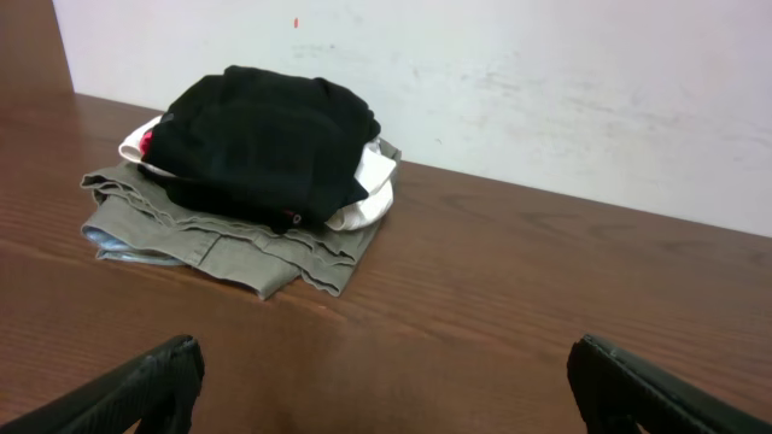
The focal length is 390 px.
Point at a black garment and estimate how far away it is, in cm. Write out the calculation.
Pixel: (263, 133)
Edges: (153, 128), (358, 159)
Apparent span = sqrt((358 - 153)^2 + (159 - 128)^2) = 207 px
Physical span: about 18.1 cm
Distance = focal length * physical span / apparent span = 390 * 18.1 / 207 = 34.1 cm
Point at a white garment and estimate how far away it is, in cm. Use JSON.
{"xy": [360, 215], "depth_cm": 37.6}
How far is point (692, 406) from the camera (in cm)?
6.3
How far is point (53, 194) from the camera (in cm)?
38.8
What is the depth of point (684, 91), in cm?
51.9
